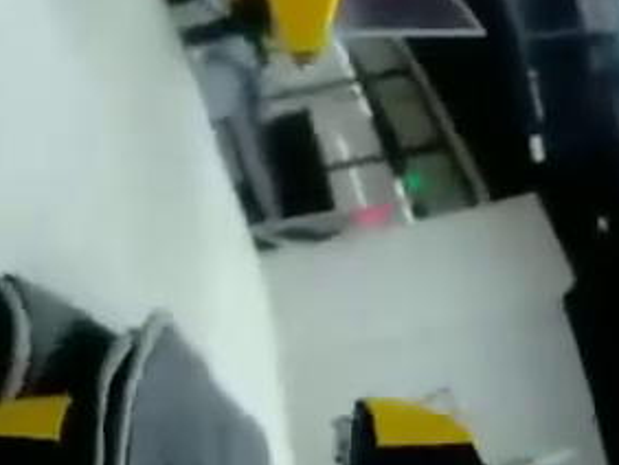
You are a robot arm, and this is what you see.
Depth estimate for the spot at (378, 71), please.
468.8 cm
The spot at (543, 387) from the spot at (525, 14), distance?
272.0 cm
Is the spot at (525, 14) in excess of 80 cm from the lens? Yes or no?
no
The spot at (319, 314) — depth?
282.9 cm
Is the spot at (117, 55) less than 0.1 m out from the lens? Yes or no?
no
